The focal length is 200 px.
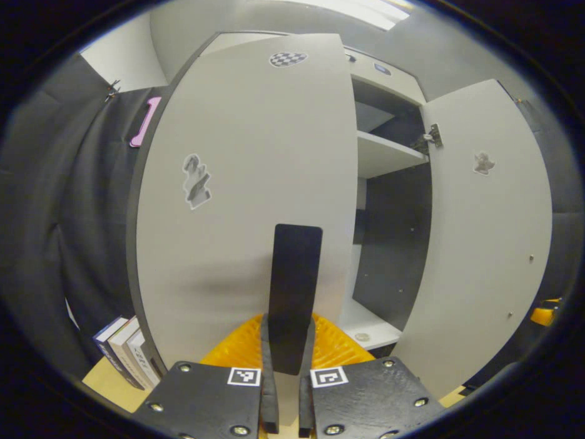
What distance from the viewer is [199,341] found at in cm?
13.4

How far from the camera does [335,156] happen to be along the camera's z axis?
6.02 inches

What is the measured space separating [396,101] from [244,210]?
25.7 centimetres

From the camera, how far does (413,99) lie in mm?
182

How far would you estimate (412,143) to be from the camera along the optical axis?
231mm

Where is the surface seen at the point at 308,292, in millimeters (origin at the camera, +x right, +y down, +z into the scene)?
(10, 50, 113)

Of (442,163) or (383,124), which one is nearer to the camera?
(442,163)

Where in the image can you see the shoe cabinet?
(391, 244)

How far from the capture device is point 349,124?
0.522 feet

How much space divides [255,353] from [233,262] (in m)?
0.08

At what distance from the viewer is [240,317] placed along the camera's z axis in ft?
0.46

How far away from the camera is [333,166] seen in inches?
6.02

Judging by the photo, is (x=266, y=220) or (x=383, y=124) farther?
(x=383, y=124)

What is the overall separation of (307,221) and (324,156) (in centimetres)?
6.0

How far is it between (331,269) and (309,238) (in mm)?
54

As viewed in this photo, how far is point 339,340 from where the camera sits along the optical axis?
0.306ft

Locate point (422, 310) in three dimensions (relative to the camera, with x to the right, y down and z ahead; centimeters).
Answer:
(17.6, 13.7, 20.2)
